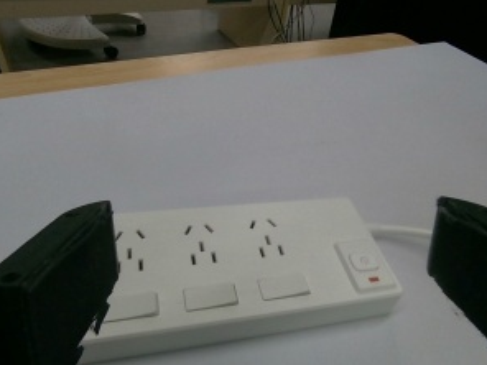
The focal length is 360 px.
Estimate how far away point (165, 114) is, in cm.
36.6
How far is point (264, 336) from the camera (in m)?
0.212
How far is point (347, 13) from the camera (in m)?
1.307
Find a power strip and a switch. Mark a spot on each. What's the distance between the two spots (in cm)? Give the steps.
Power strip: pixel (244, 272), depth ≈ 21.5 cm
Switch: pixel (204, 296), depth ≈ 19.8 cm
Difference in the image plane ≈ 2.5 cm
Depth difference = 21.5 - 19.8 = 1.7 cm
Total distance = √(difference in the image plane² + depth difference²) = √(2.5² + 1.7²) = 3.0 cm
